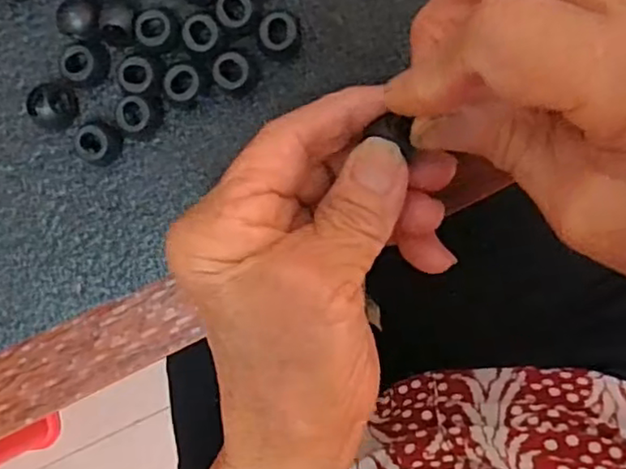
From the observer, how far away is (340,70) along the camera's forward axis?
9.73 inches

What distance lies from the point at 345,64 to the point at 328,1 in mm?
25

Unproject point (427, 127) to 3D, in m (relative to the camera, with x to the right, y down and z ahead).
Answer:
(0.033, -0.031, 0.187)

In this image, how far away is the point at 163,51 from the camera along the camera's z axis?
0.788 ft

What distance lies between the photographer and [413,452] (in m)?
0.282

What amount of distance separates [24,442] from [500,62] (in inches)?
33.68

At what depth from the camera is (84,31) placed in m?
0.242

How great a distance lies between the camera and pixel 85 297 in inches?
10.22

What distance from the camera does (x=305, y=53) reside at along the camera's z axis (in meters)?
0.247

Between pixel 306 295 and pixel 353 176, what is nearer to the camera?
pixel 306 295

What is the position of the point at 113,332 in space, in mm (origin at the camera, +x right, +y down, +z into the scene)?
(-88, 43, 271)

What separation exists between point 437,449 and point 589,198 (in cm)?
15.9

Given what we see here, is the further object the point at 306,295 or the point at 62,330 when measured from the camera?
the point at 62,330

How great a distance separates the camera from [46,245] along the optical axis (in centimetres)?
25.9

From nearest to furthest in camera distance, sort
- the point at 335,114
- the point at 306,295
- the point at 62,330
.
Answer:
the point at 306,295 < the point at 335,114 < the point at 62,330

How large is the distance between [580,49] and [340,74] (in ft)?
0.393

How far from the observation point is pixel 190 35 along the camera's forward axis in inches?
9.40

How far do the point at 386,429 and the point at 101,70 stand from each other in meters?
0.217

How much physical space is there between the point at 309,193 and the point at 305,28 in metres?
0.075

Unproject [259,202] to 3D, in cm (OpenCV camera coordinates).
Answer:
(-1.6, -0.9, 18.4)

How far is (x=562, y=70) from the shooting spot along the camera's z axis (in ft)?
0.464

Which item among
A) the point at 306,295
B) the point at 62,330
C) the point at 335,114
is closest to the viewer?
the point at 306,295
